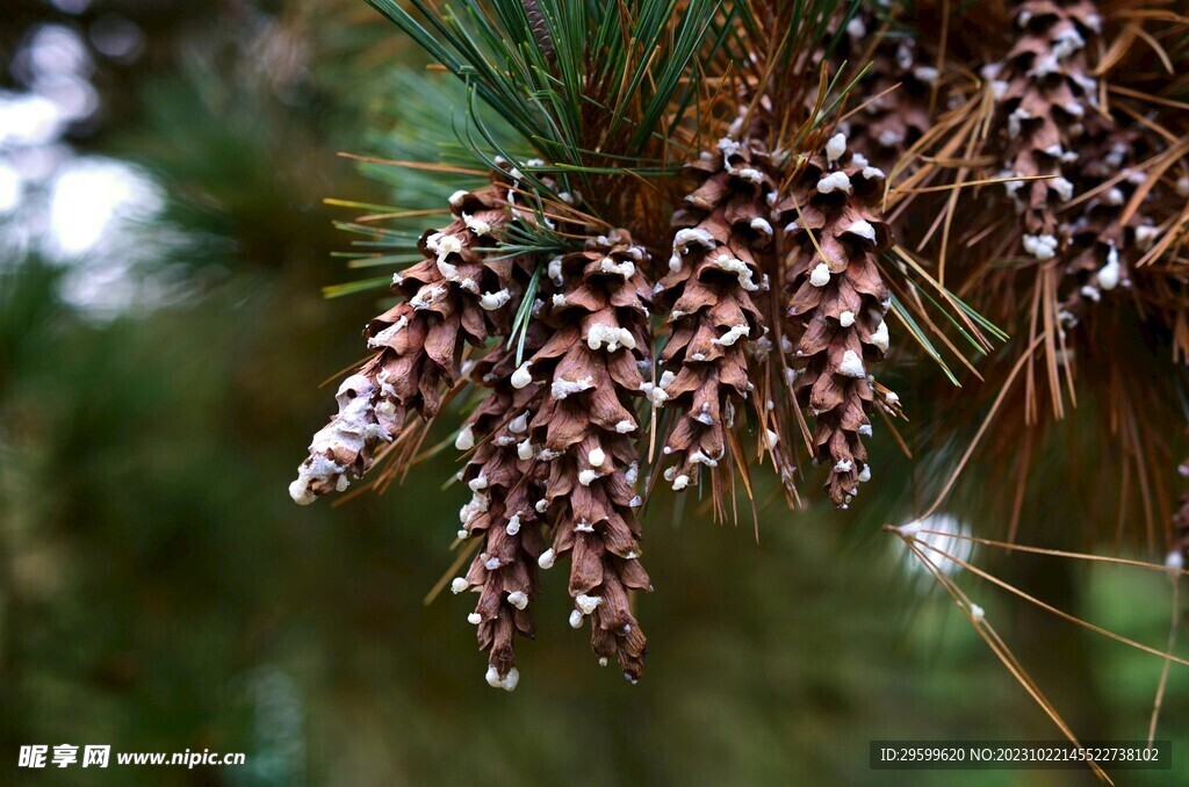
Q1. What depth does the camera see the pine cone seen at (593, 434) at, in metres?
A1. 0.322 metres

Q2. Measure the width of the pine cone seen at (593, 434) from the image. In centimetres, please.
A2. 3.4 centimetres

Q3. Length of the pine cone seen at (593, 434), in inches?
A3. 5.3 inches

